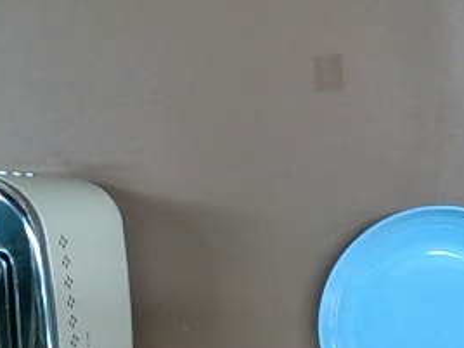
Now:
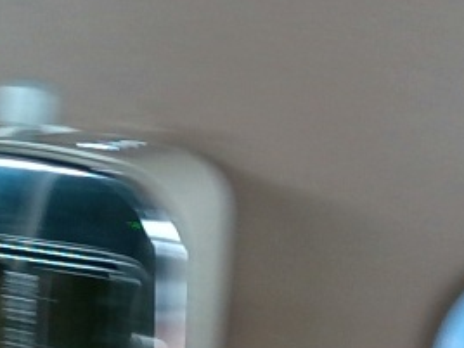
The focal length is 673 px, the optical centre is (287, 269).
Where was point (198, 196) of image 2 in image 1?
[87, 209]
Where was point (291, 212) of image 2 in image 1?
[180, 219]
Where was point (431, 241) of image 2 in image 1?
[300, 226]
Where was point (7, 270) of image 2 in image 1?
out of view
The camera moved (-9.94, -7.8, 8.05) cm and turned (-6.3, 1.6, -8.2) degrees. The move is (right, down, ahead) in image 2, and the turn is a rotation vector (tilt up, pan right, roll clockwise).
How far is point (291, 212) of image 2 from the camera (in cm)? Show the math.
In image 1: (180, 219)
Lens distortion: small
With the camera's turn undone = (180, 219) rotated by (6.3, -1.6, 8.2) degrees = (173, 127)
Disparity in x = 173 - 291 = -118 px
Pixels from centre = 173 - 287 = -114 px
Depth = (focal length · move right - pixels from centre · move ahead) / disparity = (673 · (-9.94) - (-114) · 8.05) / (-118) = (-6689.62 - (-917.7)) / (-118) = -5771.92 / (-118) = 48.9 cm
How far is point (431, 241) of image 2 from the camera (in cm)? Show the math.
In image 1: (300, 226)
Lens distortion: small
With the camera's turn undone = (300, 226) rotated by (6.3, -1.6, 8.2) degrees = (293, 152)
Disparity in x = 293 - 431 = -138 px
Pixels from centre = 293 - 287 = 6 px
Depth = (focal length · move right - pixels from centre · move ahead) / disparity = (673 · (-9.94) - 6 · 8.05) / (-138) = (-6689.62 - 48.3) / (-138) = -6737.92 / (-138) = 48.8 cm
